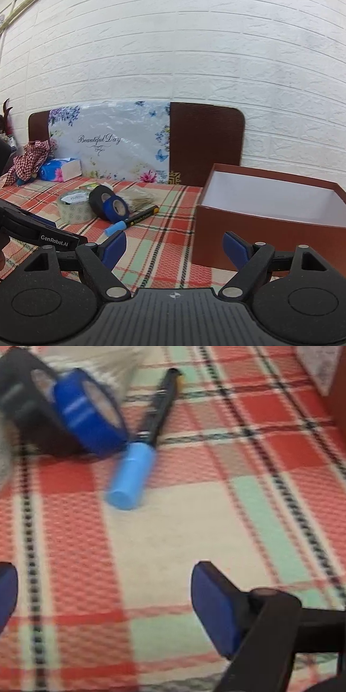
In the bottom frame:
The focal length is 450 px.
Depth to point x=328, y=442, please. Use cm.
30.4 centimeters

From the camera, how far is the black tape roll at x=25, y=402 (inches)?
9.0 inches

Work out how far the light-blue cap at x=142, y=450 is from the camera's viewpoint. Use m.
0.262 meters

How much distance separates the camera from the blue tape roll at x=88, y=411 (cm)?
24.7 centimeters

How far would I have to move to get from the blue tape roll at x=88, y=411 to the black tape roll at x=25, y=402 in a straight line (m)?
0.037 meters

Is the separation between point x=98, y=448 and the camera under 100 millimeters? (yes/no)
No

